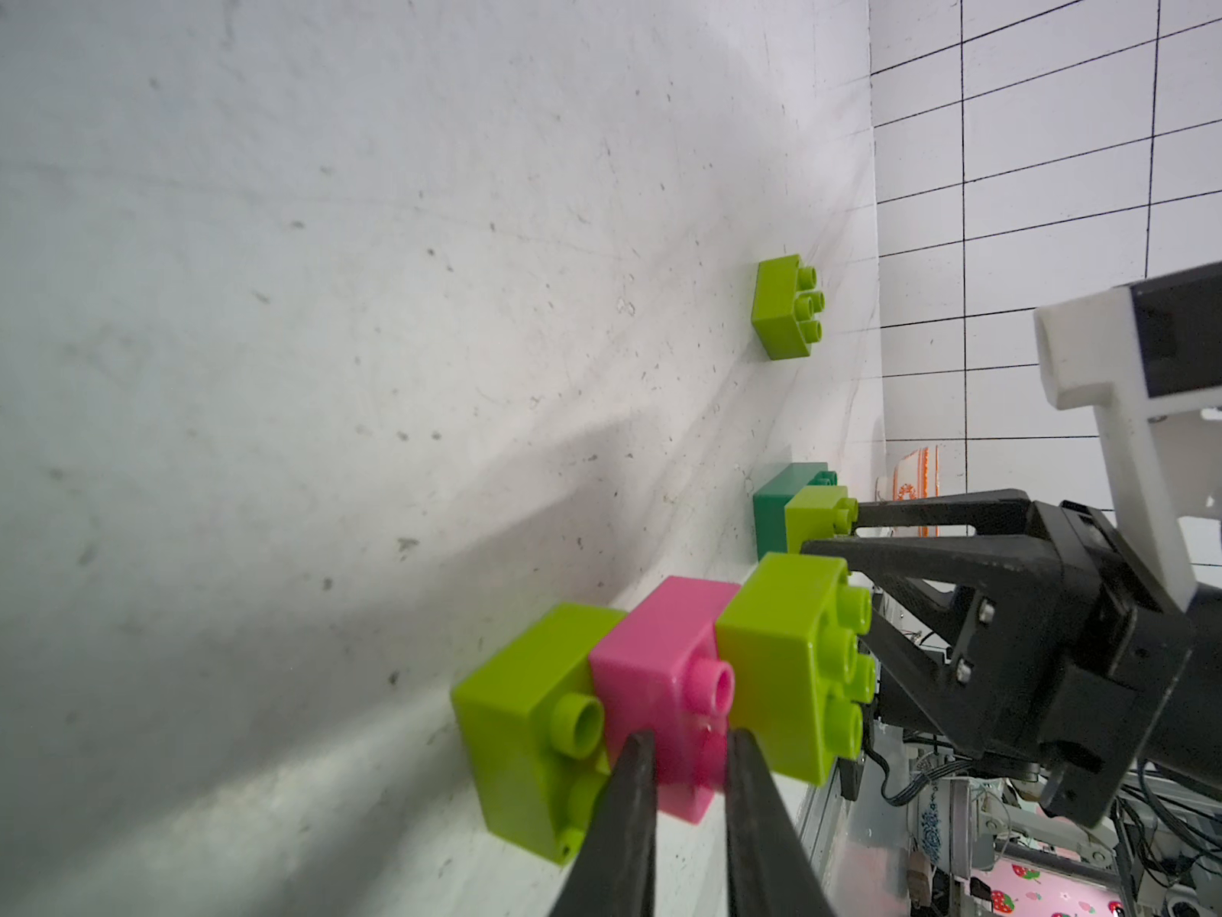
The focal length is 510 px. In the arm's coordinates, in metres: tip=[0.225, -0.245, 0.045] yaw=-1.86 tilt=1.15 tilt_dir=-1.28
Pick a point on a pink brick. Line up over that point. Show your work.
Pink brick: pixel (664, 675)
Where the gripper would land: (668, 751)
Error right in the picture ≈ -0.007 m
Error up in the picture ≈ 0.016 m
Picture right, in the arm's axes = (cos(yaw), sin(yaw)) = (cos(-1.86), sin(-1.86)) = (-0.285, -0.958)
Picture up, in the arm's axes = (-sin(yaw), cos(yaw)) = (0.958, -0.285)
Move = error right · picture right + error up · picture up = -0.007 · (-0.285, -0.958) + 0.016 · (0.958, -0.285) = (0.017, 0.002) m
Target = tip + move = (0.225, -0.245) + (0.017, 0.002) = (0.242, -0.243) m
Distance to move = √(0.017² + 0.002²) = 0.017 m
Lined up to begin with (within 0.02 m)? 0.017 < 0.02, so yes
